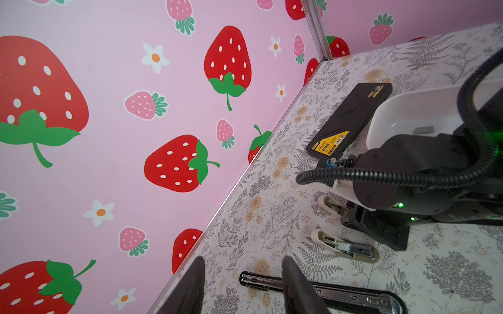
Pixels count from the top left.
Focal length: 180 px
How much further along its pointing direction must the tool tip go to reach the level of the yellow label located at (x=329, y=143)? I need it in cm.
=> about 37.0cm
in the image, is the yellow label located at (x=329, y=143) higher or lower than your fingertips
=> higher
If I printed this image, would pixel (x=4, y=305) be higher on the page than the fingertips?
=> no
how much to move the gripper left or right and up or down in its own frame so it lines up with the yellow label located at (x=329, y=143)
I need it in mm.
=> right by 227mm, down by 72mm
